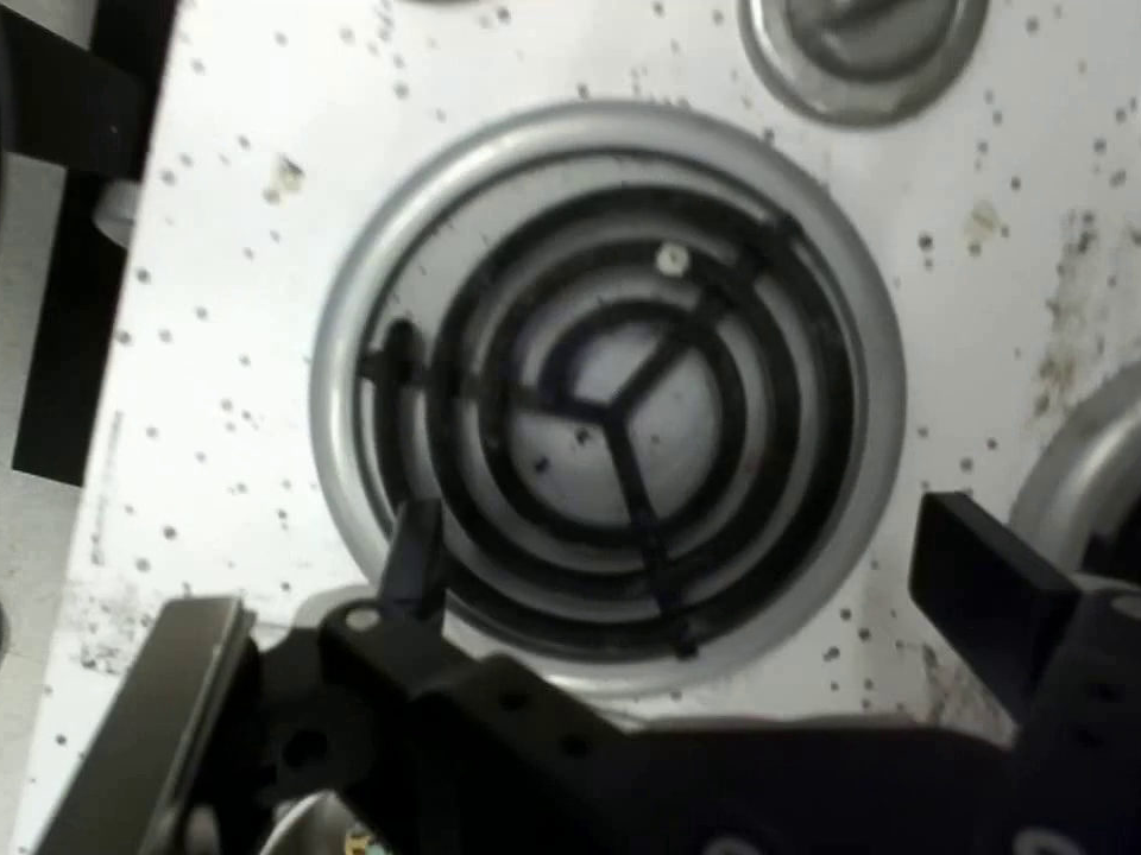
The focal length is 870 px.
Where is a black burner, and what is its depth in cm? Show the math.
Location: (664, 577)
Opposite edges: (510, 235), (756, 611)
Apparent span = √((756 - 510)² + (611 - 235)²) = 449 px
True span ≈ 10.2 cm
Depth = focal length · true span / apparent span = 870 · 10.2 / 449 = 19.8 cm
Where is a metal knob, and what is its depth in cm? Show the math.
Location: (861, 61)
Opposite edges: (754, 62), (966, 62)
Apparent span = 966 - 754 = 212 px
True span ≈ 4.8 cm
Depth = focal length · true span / apparent span = 870 · 4.8 / 212 = 19.7 cm
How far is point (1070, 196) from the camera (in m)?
0.204
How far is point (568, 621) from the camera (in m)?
0.201
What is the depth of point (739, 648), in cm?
19.9
